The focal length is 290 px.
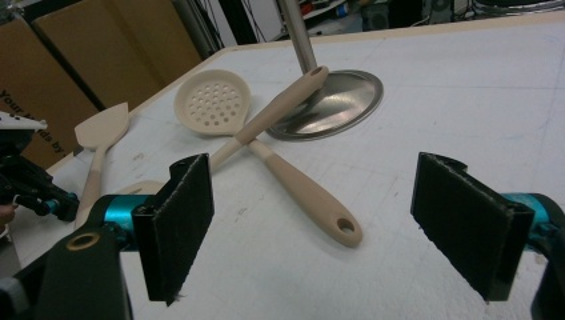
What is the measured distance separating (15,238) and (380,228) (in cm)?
43.3

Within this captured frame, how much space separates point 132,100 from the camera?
189.9 centimetres

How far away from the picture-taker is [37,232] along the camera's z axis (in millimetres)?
350

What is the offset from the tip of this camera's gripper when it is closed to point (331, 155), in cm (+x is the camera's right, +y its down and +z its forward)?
(3.6, -1.1, 15.6)

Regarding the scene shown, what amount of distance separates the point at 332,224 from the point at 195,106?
0.900ft

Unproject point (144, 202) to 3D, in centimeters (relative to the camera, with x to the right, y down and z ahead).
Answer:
(-3.5, 1.1, 7.4)

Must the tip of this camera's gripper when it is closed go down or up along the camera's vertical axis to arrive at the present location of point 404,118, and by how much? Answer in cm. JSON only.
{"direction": "up", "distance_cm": 4.6}

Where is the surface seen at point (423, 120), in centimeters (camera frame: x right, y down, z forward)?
(12.7, -3.5, 26.0)

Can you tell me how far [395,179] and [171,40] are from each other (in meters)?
2.163

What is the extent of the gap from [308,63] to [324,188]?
5.88 inches

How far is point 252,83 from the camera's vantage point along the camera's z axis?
1.558 ft

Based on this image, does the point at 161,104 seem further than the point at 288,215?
Yes

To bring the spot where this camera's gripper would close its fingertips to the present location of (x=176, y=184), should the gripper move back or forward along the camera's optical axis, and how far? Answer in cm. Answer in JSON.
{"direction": "back", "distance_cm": 3.4}

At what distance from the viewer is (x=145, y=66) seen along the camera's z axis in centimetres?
191.8

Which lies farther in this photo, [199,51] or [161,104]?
[199,51]

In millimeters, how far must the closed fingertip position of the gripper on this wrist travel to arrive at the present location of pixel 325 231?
97

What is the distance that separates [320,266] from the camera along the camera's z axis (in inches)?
7.38

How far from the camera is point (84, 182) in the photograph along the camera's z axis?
0.416 m

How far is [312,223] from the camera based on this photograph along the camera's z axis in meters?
0.216

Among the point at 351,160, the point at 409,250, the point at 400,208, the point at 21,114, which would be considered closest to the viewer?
the point at 409,250

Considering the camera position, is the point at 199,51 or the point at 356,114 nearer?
the point at 356,114

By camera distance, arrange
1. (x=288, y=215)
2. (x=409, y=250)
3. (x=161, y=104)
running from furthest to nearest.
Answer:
(x=161, y=104) > (x=288, y=215) > (x=409, y=250)

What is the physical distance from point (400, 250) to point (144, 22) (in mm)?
2167

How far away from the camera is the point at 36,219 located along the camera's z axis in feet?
1.242

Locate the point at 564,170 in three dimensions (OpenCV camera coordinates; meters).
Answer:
(0.176, 0.006, 0.180)

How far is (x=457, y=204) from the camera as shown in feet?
0.261

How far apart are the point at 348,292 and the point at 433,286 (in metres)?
0.046
